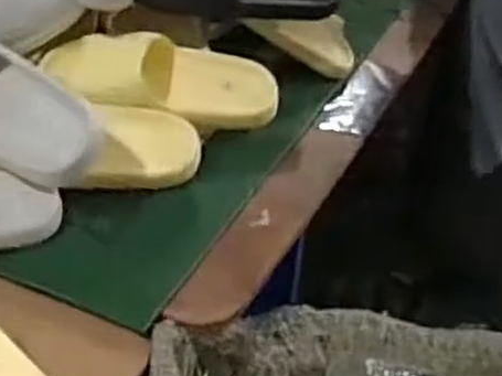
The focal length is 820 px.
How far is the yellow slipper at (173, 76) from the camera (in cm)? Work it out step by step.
Edges: (48, 51), (275, 114)
Actual size across the view ~ 24.7 cm
Size in the image = sqrt((275 - 48)**2 + (114 - 51)**2) = 236 px
Distance = focal length * actual size / size in the image = 820 * 24.7 / 236 = 85.8 cm
